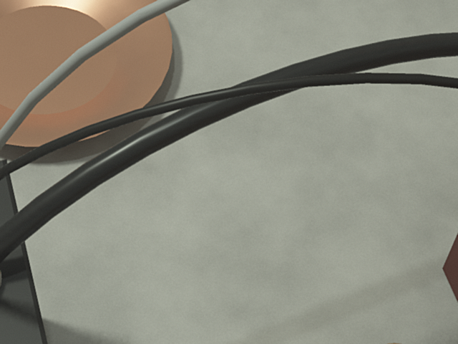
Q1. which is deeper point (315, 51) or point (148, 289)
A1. Point (315, 51).

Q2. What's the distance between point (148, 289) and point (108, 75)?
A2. About 5.9 inches.

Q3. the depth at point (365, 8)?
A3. 29.4 inches, roughly.

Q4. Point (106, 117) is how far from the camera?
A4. 26.0 inches, roughly.

